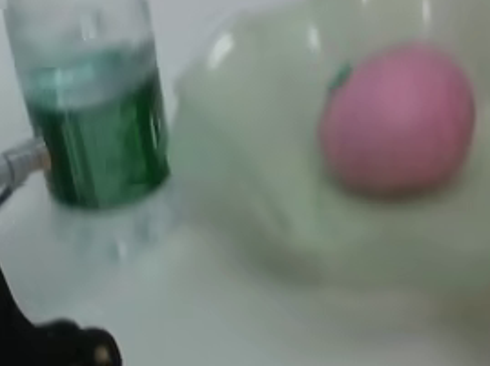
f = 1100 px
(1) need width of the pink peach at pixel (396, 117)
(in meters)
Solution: roughly 0.064 m
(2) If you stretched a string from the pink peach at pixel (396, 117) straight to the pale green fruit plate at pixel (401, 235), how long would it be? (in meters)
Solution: roughly 0.051 m
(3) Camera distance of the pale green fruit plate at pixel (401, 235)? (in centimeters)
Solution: roughly 47.4 cm
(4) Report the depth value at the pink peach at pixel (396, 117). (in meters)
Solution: roughly 0.463 m
